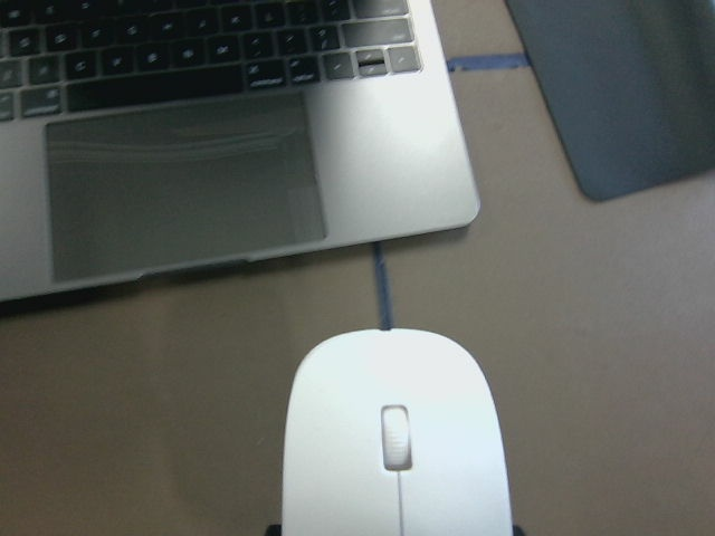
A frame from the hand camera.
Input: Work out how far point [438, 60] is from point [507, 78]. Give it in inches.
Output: 1.7 inches
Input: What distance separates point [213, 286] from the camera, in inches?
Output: 10.5 inches
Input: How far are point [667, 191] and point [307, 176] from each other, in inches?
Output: 8.2 inches
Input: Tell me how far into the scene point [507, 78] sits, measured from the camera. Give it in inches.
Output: 12.2 inches
